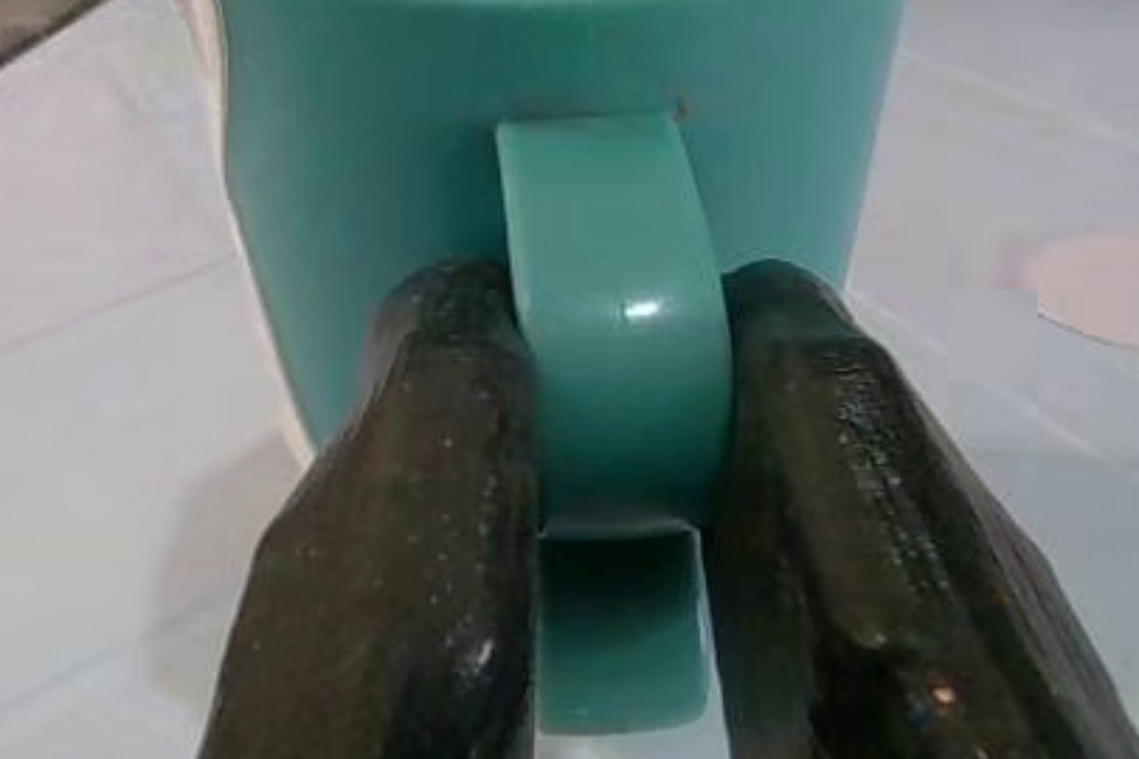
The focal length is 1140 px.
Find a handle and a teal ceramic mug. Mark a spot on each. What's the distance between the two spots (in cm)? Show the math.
Handle: at (614, 260), depth ~ 8.2 cm
Teal ceramic mug: at (549, 12), depth ~ 9.0 cm
Gap across the image ~ 2.0 cm
Depth gap = 9.0 - 8.2 = 0.8 cm
Total distance = sqrt(gap across the image**2 + depth gap**2) = sqrt(2.0**2 + 0.8**2) = 2.2 cm
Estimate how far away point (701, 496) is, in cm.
8.0
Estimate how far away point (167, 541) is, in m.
0.202
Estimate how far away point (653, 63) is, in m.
0.094
